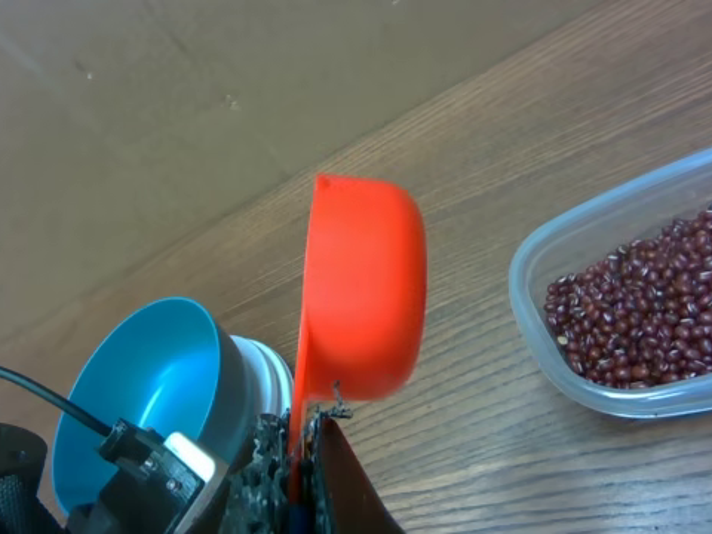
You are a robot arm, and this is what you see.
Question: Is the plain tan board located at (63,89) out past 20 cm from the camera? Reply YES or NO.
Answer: YES

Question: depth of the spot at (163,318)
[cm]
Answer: 38.9 cm

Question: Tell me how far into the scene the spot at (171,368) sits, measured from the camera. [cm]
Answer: 41.4 cm

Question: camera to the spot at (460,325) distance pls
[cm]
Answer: 36.5 cm

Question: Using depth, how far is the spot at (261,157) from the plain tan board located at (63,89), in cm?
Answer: 21.8 cm

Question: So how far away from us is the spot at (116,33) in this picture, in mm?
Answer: 435 mm

